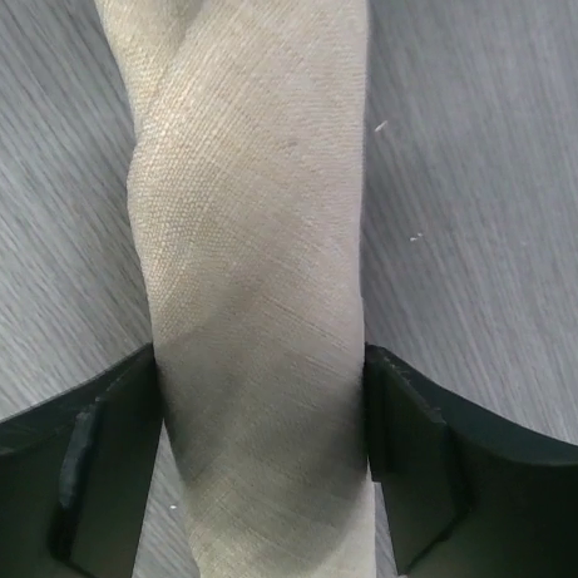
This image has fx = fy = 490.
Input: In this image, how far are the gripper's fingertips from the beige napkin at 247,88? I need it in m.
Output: about 0.079 m
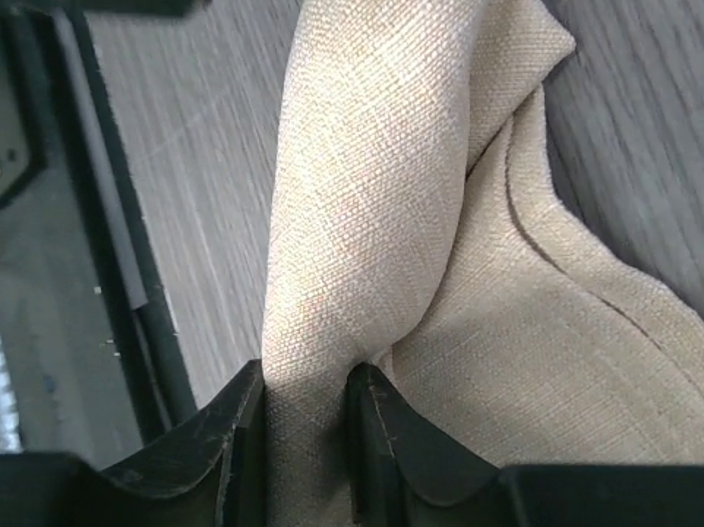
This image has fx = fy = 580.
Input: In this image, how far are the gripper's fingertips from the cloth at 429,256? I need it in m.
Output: about 0.049 m
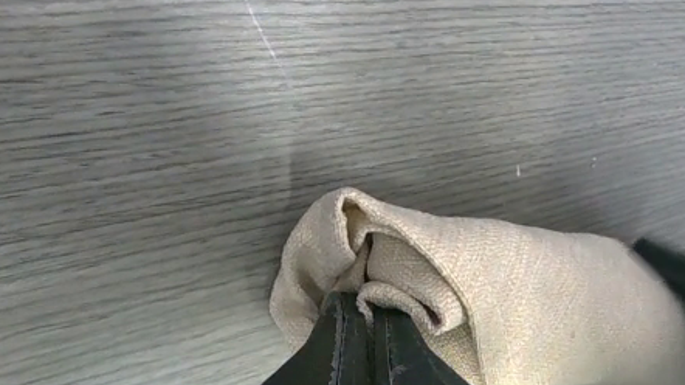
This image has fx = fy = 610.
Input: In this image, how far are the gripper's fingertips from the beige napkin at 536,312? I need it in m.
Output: about 0.044 m
